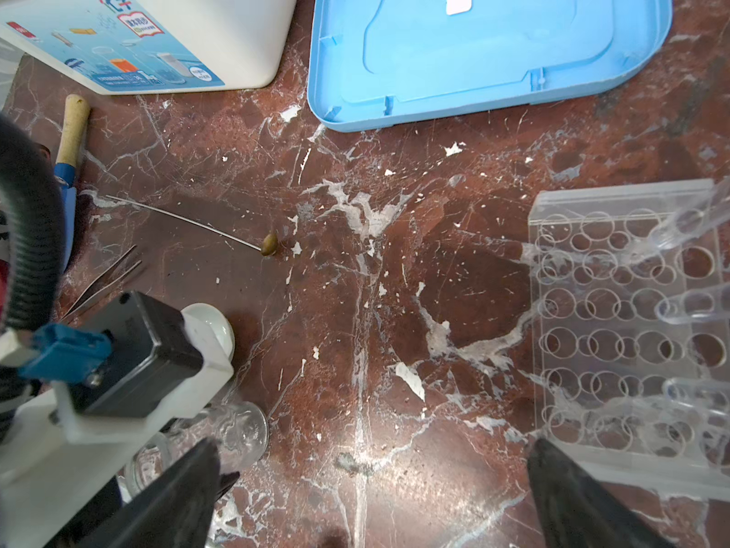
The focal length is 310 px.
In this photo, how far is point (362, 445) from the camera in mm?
211

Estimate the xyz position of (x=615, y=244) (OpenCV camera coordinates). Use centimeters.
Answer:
(14.9, -1.7, 18.2)

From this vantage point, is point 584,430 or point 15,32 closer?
point 584,430

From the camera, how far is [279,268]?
10.30 inches

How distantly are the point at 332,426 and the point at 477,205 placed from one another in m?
0.179

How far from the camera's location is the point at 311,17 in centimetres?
30.3

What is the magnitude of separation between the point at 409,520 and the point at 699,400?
0.564 feet

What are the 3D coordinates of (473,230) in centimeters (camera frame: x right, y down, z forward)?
(7.5, -2.8, 21.3)

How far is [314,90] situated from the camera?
0.270m

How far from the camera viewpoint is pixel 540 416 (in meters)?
0.179

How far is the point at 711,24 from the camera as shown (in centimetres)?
18.8

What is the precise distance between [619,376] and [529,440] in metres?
0.060

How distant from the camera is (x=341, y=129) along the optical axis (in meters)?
0.253

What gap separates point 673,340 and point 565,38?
19.2 cm

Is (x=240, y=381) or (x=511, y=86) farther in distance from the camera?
(x=240, y=381)

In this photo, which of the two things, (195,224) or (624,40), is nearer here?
(624,40)

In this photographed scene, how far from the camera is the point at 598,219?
18.7 cm
